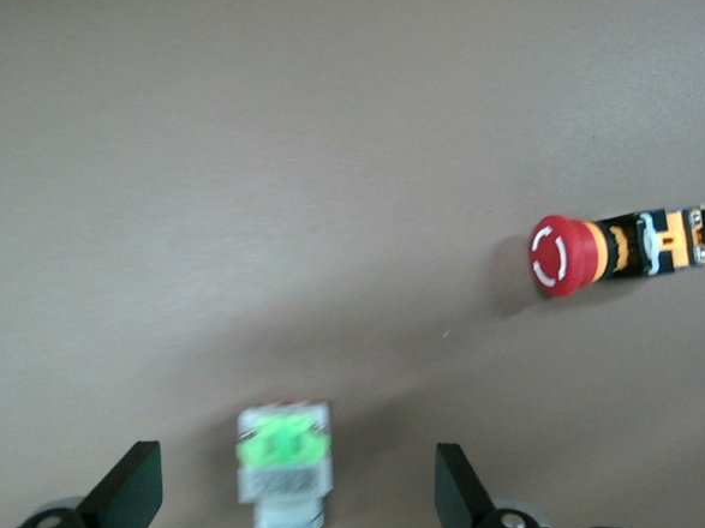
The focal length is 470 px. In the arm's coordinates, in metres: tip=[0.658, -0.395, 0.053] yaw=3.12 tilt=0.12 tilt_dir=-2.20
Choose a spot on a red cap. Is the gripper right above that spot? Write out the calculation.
Red cap: at (563, 249)
Going straight down, the gripper lands at: (299, 421)
Gap right in the picture ≈ 0.123 m
Gap up in the picture ≈ 0.074 m
Picture right, in the arm's axes = (cos(yaw), sin(yaw)) = (cos(3.12), sin(3.12)) = (-1.000, 0.022)
Picture up, in the arm's axes = (-sin(yaw), cos(yaw)) = (-0.022, -1.000)
Move = gap right × picture right + gap up × picture up = 0.123 × (-1.000, 0.022) + 0.074 × (-0.022, -1.000) = (-0.125, -0.071) m
Target = tip + move = (0.658, -0.395) + (-0.125, -0.071) = (0.533, -0.466) m
Distance to move = √((-0.125)² + (-0.071)²) = 0.144 m
Lined up (within 0.02 m)? 0.144 ≥ 0.02, so no
